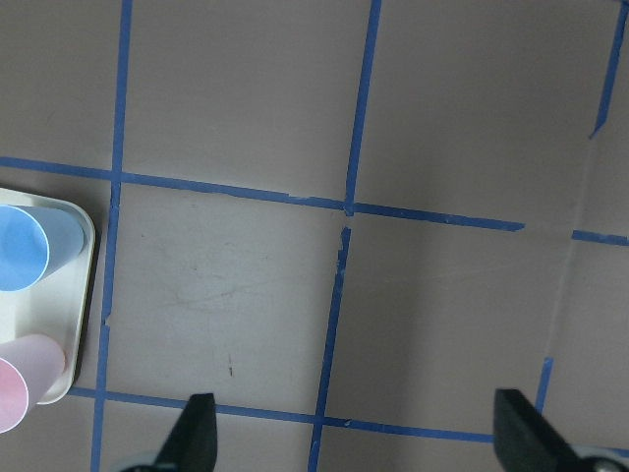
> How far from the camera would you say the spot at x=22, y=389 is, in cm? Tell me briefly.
From where the picture was taken, the spot at x=22, y=389 is about 44.6 centimeters away.
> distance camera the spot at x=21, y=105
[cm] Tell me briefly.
The range from the camera to the spot at x=21, y=105 is 45.4 centimeters.
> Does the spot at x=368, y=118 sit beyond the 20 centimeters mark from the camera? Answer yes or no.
yes
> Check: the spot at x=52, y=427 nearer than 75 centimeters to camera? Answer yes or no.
yes
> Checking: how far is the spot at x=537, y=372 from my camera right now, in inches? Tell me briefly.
From the lens, the spot at x=537, y=372 is about 19.7 inches away.
